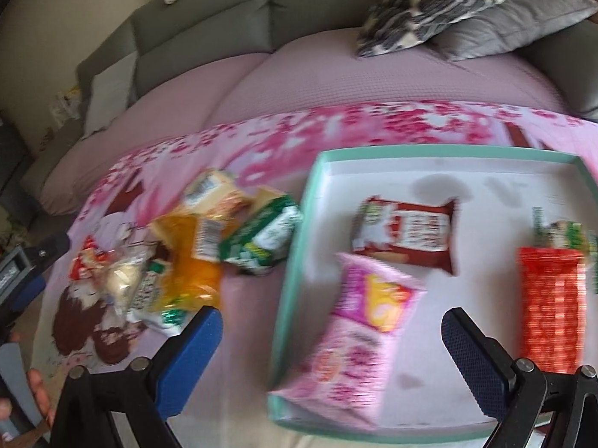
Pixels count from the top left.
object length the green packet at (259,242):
0.06 meters.
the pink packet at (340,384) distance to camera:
0.12 meters.
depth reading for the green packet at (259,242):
0.19 meters.
